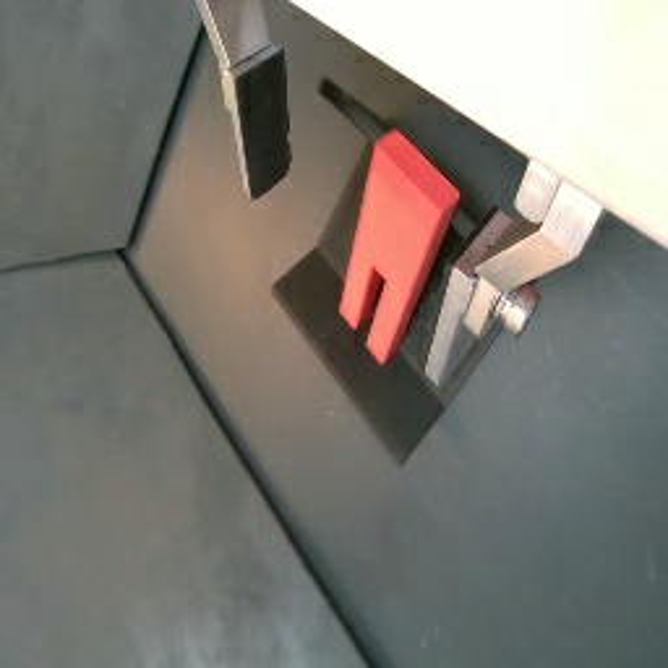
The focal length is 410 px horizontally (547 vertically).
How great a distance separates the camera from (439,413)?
248mm

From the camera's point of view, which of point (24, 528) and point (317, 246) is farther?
point (24, 528)

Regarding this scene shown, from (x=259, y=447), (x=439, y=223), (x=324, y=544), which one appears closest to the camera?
(x=439, y=223)

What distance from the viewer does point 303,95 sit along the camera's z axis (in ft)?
0.947

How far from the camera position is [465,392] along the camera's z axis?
0.819ft

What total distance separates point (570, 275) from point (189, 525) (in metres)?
0.295

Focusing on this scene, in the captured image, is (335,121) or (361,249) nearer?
(361,249)

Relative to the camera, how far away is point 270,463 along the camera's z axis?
335 millimetres

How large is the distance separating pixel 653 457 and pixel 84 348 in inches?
16.70

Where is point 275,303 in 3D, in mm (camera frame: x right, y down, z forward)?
(-40, -17, 318)

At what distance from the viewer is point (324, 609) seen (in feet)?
0.993

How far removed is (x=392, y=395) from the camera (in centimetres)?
25.0

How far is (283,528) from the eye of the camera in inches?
12.75

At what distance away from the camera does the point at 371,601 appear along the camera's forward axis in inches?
11.69

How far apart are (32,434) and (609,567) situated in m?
0.423

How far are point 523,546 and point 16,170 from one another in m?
0.458

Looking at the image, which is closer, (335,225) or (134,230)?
(335,225)

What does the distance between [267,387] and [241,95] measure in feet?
0.720

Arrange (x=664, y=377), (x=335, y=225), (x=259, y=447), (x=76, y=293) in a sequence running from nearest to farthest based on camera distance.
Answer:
1. (x=664, y=377)
2. (x=335, y=225)
3. (x=259, y=447)
4. (x=76, y=293)

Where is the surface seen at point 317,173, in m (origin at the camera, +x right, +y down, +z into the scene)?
(-0.007, -0.085, 0.289)

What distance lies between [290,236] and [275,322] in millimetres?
52

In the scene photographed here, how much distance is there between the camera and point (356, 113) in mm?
202

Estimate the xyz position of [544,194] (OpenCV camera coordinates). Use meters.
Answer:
(0.055, -0.026, 0.101)
